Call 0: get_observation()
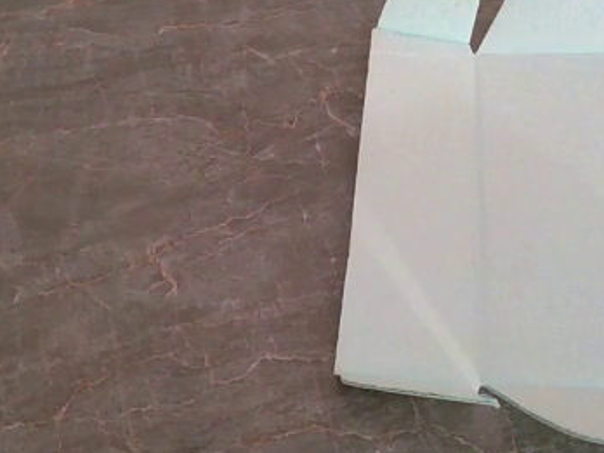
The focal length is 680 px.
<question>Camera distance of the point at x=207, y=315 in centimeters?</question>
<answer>~20.2 cm</answer>
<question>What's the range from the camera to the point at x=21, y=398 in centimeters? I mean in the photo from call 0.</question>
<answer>~18.9 cm</answer>
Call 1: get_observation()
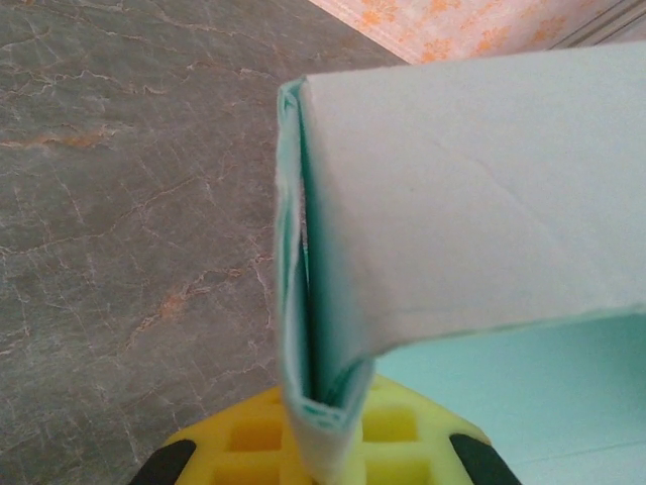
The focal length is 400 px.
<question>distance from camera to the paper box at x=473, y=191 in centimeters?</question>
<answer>~6.0 cm</answer>
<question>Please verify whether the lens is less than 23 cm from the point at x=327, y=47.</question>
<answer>No</answer>
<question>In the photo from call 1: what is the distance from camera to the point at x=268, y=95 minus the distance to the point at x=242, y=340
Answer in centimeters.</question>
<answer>~10.5 cm</answer>
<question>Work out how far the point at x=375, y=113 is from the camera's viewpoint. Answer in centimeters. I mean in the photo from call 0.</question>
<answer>~24.9 cm</answer>
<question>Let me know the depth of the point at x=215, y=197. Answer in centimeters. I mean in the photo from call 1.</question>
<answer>~25.6 cm</answer>
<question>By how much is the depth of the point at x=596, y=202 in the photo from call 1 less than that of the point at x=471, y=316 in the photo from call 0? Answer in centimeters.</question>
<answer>13.6 cm</answer>
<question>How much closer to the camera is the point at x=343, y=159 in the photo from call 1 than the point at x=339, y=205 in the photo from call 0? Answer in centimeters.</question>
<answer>16.2 cm</answer>
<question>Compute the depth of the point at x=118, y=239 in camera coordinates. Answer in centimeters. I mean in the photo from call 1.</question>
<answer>~20.3 cm</answer>
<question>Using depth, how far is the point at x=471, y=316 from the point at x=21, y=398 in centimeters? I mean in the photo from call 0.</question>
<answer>~12.9 cm</answer>
